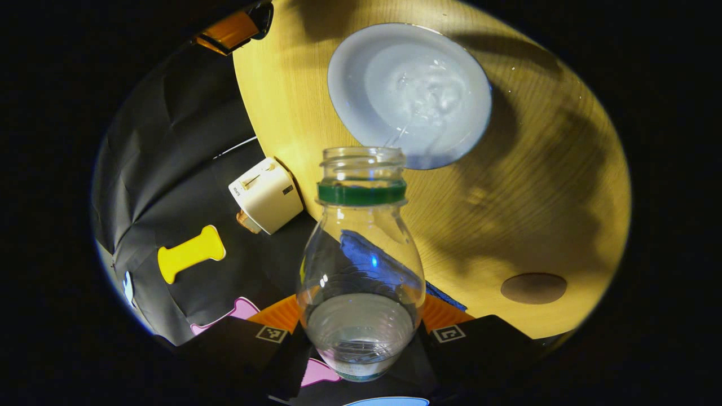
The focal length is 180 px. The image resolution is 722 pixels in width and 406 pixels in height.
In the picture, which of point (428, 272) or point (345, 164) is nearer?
point (345, 164)

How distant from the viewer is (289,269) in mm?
416

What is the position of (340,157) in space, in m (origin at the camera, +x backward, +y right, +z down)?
(-0.075, -0.010, -0.024)

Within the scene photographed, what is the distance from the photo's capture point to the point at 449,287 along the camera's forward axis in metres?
0.27

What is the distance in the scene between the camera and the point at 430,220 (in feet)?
0.64

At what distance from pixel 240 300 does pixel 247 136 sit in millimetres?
687

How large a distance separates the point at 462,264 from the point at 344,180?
0.21 meters

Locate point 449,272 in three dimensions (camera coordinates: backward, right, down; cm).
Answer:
(-23.9, 12.9, 11.4)

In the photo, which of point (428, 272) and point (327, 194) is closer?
point (327, 194)

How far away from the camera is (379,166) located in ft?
0.25

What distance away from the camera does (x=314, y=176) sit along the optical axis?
0.34m

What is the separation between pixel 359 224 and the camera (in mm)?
77

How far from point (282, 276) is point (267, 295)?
0.08 meters

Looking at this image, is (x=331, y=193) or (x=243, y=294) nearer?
(x=331, y=193)

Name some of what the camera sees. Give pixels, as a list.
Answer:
- wooden table [536,186]
- clear water bottle [361,265]
- round brown coaster [533,288]
- open white teacup [409,93]

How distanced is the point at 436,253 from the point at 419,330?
173mm

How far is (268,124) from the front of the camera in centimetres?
31.6

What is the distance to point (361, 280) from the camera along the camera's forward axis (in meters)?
0.08
